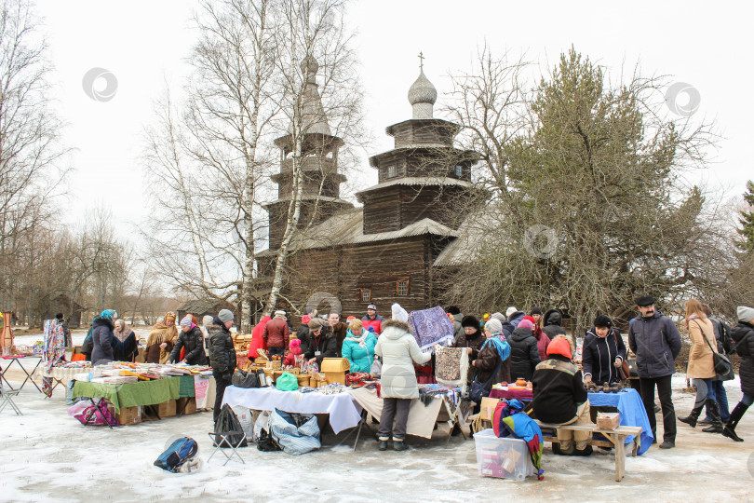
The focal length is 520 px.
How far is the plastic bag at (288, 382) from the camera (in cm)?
681.6
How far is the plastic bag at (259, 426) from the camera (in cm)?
665.6
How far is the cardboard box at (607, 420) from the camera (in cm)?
533.6
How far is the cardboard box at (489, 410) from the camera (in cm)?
609.8
